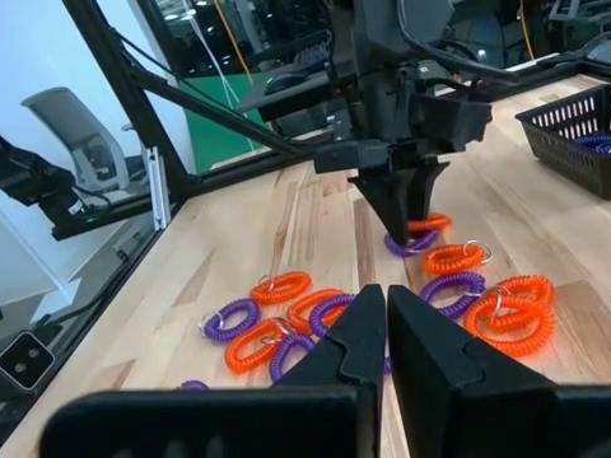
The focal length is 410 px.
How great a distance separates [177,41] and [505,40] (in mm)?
2188

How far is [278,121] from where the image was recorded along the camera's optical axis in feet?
3.994

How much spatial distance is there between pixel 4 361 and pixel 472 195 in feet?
1.576

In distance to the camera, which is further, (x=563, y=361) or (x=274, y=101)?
(x=274, y=101)

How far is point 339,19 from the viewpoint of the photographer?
0.341 m

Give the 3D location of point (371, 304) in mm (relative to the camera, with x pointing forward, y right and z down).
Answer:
(89, 14, 16)

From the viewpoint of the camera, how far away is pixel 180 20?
8.835ft

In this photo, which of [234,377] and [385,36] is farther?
[234,377]

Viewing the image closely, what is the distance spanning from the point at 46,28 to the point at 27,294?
1709 mm

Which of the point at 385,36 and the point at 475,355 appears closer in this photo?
the point at 475,355

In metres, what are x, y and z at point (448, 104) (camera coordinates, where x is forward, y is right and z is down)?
(0.328, 0.118, -0.102)

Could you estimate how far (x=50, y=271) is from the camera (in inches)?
106.76

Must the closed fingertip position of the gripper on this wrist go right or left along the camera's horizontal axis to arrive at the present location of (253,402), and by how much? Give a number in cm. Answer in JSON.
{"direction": "left", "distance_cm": 2.6}

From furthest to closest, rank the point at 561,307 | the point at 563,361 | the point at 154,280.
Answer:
the point at 154,280 > the point at 561,307 > the point at 563,361

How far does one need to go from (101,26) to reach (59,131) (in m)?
2.500

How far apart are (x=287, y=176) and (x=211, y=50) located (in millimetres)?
2378

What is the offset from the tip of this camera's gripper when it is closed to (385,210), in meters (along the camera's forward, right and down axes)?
(0.269, 0.052, -0.036)

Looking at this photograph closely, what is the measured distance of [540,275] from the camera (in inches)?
11.73

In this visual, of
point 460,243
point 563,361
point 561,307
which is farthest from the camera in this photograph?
point 460,243

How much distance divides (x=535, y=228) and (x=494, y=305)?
0.114 meters

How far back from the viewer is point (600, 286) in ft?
0.876

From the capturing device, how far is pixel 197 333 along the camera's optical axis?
402 mm

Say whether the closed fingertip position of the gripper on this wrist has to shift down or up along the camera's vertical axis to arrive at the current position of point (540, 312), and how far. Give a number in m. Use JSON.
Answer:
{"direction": "down", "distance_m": 0.036}

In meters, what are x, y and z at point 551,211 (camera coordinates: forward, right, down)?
(0.357, 0.227, -0.016)

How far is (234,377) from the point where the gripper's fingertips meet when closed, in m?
0.256

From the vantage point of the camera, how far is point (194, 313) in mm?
437

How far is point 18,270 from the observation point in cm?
266.3
